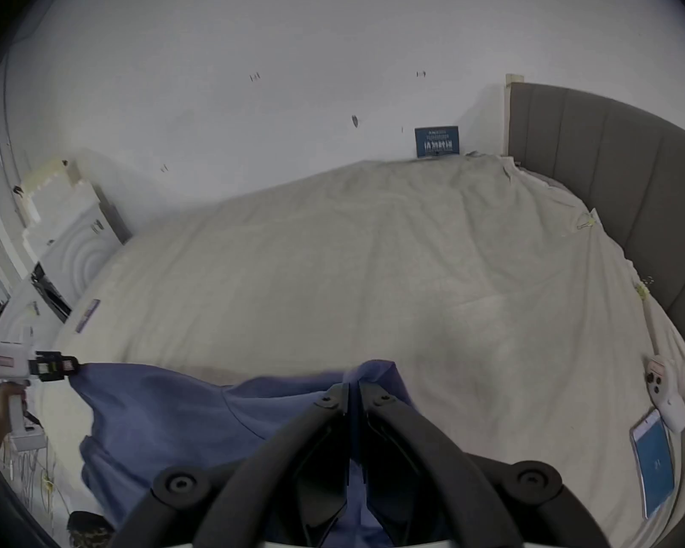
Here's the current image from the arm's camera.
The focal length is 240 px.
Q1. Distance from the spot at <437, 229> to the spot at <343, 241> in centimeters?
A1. about 18.8 cm

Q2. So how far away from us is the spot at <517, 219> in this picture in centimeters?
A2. about 40.1 cm

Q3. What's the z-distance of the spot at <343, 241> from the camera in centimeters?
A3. about 48.9 cm

